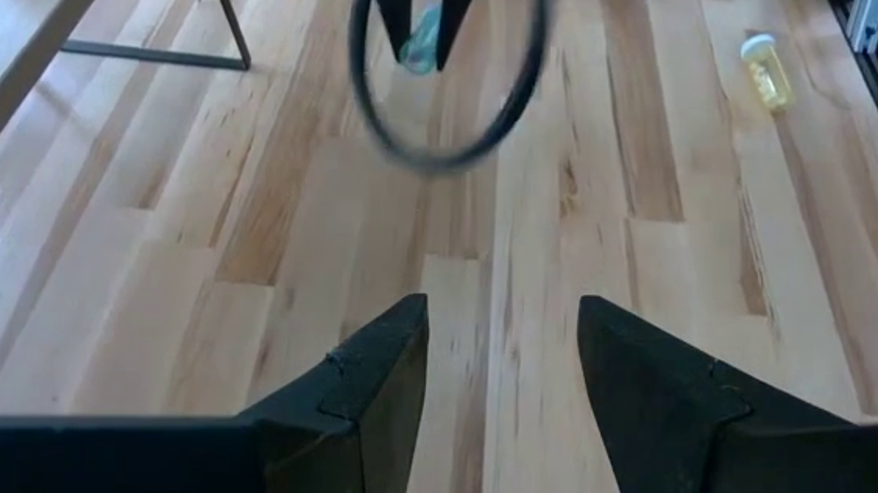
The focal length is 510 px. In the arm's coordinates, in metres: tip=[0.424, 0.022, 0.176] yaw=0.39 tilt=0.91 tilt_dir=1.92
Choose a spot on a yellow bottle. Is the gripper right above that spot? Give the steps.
Yellow bottle: at (768, 69)
Going straight down, the gripper lands at: (469, 452)
Offset right in the image ≈ 0.251 m
Offset up in the image ≈ 0.294 m
Image right, in the arm's axes = (cos(yaw), sin(yaw)) = (cos(0.39), sin(0.39)) = (0.925, 0.380)
Image up, in the arm's axes = (-sin(yaw), cos(yaw)) = (-0.380, 0.925)
Move = offset right * image right + offset up * image up = 0.251 * (0.925, 0.380) + 0.294 * (-0.380, 0.925) = (0.120, 0.367) m
Goal = tip + move = (0.424, 0.022) + (0.120, 0.367) = (0.544, 0.389) m
Distance to move = sqrt(0.120^2 + 0.367^2) = 0.386 m
Lined up (within 0.02 m)? 0.386 >= 0.02, so no
